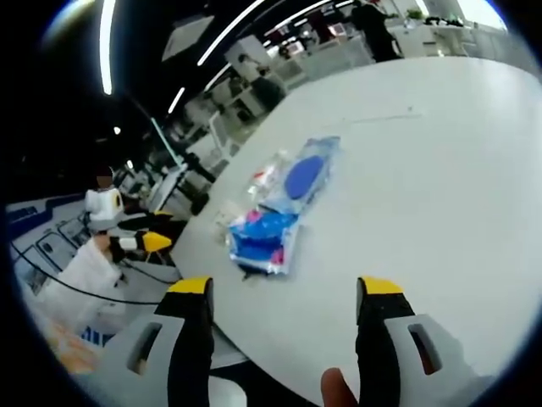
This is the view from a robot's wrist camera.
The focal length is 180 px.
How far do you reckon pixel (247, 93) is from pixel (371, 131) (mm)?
4140mm

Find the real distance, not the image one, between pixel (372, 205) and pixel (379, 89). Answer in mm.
470mm

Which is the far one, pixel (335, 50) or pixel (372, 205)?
pixel (335, 50)

